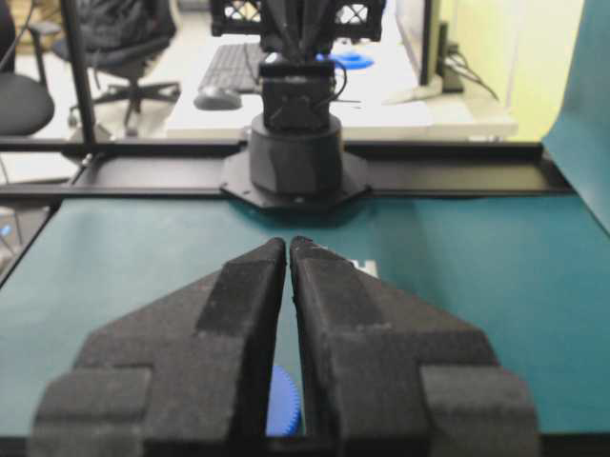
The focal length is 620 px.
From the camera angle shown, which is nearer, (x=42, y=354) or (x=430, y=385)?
(x=430, y=385)

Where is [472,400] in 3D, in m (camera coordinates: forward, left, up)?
(0.060, -0.017, -0.016)

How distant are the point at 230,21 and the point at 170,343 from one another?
0.56 m

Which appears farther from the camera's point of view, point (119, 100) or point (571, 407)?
point (119, 100)

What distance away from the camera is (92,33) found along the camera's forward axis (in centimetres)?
269.1

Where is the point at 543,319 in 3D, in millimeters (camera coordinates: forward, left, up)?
(595, -233, -79)

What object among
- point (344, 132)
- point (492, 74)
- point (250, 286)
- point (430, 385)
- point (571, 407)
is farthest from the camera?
point (492, 74)

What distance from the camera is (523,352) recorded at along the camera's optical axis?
553mm

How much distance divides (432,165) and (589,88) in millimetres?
232

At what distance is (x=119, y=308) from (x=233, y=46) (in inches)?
44.00

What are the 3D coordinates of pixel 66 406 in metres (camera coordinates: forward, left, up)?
(0.060, 0.023, -0.016)

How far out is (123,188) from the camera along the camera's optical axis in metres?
0.85

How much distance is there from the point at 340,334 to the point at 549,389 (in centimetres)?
50.2

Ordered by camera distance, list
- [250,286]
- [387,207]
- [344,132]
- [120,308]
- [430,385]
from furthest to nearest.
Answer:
[344,132] > [387,207] > [120,308] > [250,286] > [430,385]

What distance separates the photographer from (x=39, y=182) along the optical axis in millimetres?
893

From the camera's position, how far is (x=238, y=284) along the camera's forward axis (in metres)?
0.09

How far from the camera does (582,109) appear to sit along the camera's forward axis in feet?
2.74

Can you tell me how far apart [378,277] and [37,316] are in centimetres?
34.6

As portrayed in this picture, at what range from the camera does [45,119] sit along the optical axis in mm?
2082

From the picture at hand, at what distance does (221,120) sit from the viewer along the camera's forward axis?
1124 mm

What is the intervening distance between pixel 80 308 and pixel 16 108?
64.74 inches

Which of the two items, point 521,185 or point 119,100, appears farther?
point 119,100

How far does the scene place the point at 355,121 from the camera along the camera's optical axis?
1125 mm
